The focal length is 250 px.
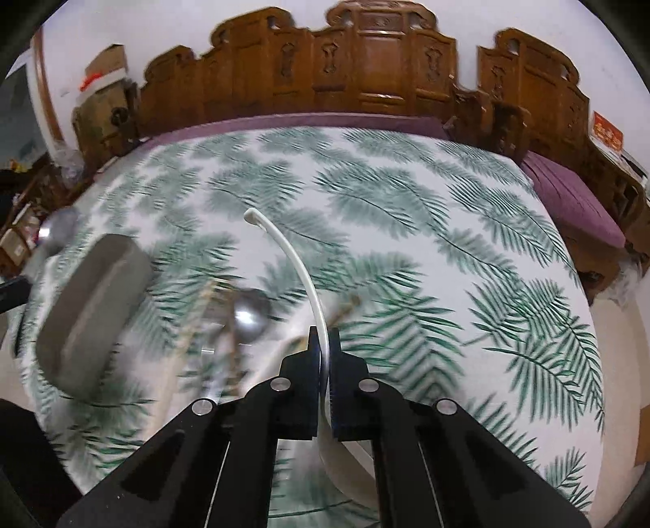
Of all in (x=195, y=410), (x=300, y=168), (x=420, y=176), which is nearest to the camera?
(x=195, y=410)

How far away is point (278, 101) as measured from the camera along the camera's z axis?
1.06 metres

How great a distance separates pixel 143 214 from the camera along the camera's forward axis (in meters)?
0.37

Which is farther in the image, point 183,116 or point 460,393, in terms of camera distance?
point 183,116

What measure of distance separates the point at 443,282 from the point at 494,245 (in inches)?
4.13

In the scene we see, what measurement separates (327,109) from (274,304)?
1.15m

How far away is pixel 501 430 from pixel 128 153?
2022 mm

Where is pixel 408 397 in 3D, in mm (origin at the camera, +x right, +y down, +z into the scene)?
(64, 94, 165)

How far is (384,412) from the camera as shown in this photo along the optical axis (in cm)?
6.6

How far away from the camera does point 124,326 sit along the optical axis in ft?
0.71

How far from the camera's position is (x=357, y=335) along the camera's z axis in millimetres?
204

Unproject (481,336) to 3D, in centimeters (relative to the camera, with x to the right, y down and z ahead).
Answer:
(14.3, 5.7, 18.9)

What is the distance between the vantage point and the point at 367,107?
0.97 m

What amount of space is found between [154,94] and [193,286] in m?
1.92

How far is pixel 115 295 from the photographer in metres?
0.20

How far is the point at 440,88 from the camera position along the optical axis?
806 millimetres

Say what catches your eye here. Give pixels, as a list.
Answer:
- white spoon [300,268]

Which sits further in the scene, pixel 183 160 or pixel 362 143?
pixel 183 160
